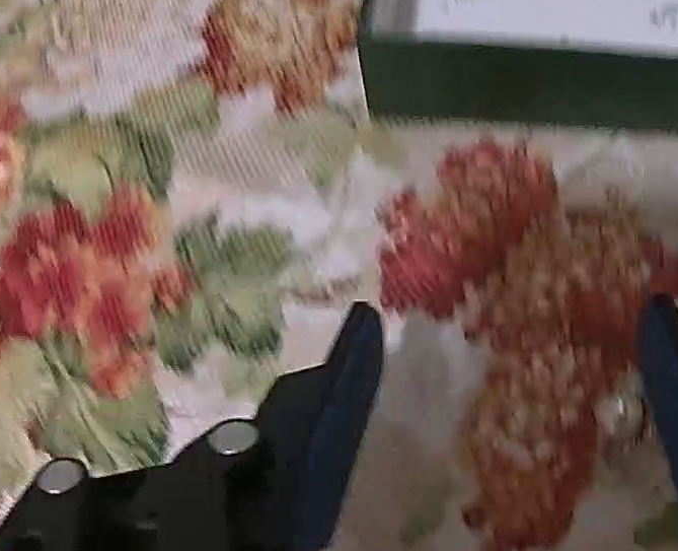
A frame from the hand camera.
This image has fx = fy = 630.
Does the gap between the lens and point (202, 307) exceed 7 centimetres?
Yep.
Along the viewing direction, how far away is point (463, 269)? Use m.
0.156 metres.
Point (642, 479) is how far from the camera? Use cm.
12.6 centimetres.
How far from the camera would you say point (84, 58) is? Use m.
0.218 metres.
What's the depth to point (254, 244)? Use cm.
16.9 centimetres.
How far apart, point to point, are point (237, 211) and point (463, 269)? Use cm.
6.5 centimetres.
